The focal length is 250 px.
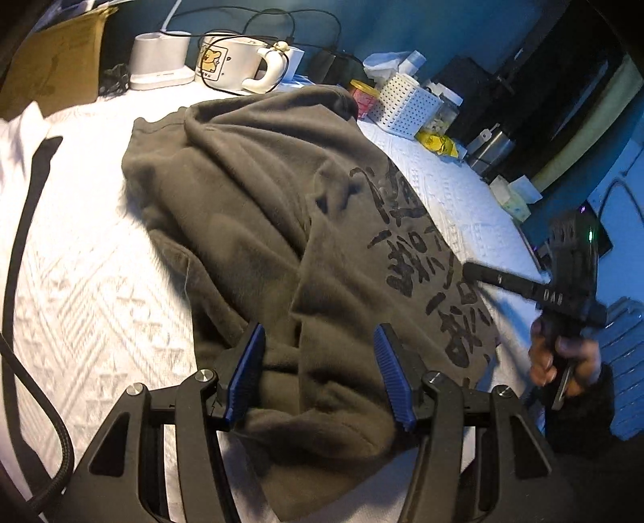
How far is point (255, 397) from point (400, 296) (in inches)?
4.53

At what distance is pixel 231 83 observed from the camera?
264 mm

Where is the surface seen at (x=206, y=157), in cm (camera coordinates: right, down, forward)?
(-7.6, -7.3, 14.2)

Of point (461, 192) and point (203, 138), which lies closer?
point (203, 138)

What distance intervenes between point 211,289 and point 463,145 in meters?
0.739

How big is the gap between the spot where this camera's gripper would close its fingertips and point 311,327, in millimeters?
14

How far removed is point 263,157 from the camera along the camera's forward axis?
0.159 m

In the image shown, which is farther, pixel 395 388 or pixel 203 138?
pixel 203 138

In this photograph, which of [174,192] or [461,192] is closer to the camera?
[174,192]

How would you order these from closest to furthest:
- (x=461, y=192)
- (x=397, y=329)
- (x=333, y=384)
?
(x=333, y=384), (x=397, y=329), (x=461, y=192)

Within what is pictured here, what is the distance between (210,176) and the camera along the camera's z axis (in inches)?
5.37

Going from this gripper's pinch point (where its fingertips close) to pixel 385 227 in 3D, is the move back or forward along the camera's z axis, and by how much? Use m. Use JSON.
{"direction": "forward", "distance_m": 0.066}

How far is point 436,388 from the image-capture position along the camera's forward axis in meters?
0.068

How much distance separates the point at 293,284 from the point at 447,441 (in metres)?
0.101

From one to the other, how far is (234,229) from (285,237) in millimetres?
30

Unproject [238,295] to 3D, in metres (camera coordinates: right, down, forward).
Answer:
(-0.040, 0.014, 0.118)

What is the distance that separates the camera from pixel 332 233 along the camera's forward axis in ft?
0.499

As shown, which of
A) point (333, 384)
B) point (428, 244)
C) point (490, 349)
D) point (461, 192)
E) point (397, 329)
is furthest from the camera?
point (461, 192)

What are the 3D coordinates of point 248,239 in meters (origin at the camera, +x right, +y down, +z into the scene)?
(-0.037, -0.014, 0.124)

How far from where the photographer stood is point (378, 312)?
0.453ft

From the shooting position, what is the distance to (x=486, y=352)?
0.540ft

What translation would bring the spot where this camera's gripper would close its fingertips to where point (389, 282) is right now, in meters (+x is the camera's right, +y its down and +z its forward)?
(0.048, -0.024, 0.037)

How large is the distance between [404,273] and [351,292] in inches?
2.62

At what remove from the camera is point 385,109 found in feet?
1.264

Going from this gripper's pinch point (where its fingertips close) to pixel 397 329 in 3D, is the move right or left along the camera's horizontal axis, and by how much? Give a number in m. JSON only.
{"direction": "right", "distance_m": 0.046}

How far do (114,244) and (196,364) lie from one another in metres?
0.090

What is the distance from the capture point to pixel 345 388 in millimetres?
110
